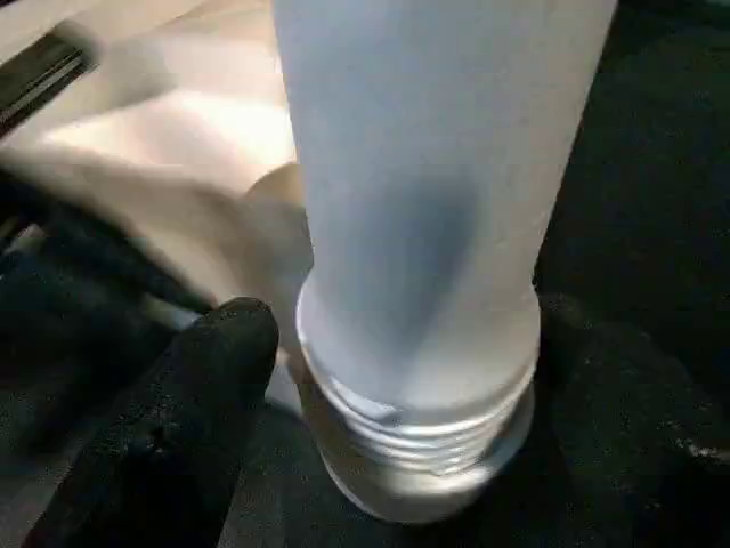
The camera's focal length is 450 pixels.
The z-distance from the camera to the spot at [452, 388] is 8 cm.
